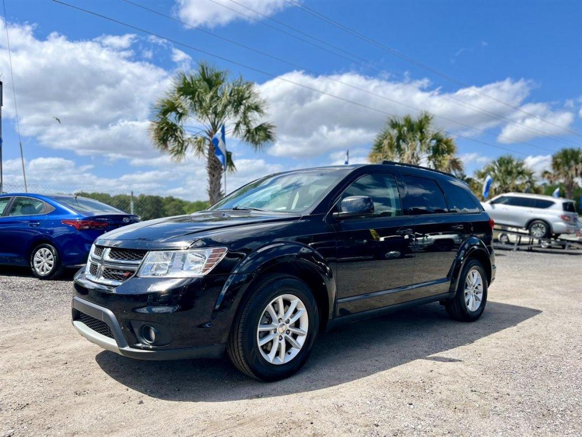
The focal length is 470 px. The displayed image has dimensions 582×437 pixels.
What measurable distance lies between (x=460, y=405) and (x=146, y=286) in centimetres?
226

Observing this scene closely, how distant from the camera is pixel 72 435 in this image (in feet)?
9.04

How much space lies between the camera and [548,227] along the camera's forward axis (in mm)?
18281

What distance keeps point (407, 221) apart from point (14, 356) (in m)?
3.83

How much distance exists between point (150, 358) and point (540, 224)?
734 inches

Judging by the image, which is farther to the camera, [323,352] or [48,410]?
[323,352]

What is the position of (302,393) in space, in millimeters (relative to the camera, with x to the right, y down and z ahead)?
(82, 1241, 3328)

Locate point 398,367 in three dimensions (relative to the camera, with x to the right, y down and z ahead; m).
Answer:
(0.89, 1.23, 3.89)

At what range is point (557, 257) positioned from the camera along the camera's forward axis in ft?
49.8

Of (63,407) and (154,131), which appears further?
(154,131)

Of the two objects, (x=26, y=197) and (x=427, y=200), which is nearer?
(x=427, y=200)

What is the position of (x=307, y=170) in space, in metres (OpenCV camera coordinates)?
(0.17, -0.49, 4.80)

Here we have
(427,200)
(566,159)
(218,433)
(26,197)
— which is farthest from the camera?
(566,159)

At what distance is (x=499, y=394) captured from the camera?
336 cm

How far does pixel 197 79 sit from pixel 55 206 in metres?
9.40

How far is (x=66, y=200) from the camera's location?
805 centimetres

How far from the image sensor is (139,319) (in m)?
3.16

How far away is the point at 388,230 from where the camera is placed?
4465mm

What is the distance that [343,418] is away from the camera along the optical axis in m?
2.94

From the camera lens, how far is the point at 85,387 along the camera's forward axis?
3.45 metres

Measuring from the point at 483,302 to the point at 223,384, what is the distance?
12.2 ft

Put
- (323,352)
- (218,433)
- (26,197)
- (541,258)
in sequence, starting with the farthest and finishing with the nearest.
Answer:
1. (541,258)
2. (26,197)
3. (323,352)
4. (218,433)

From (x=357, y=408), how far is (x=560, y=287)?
7249 mm
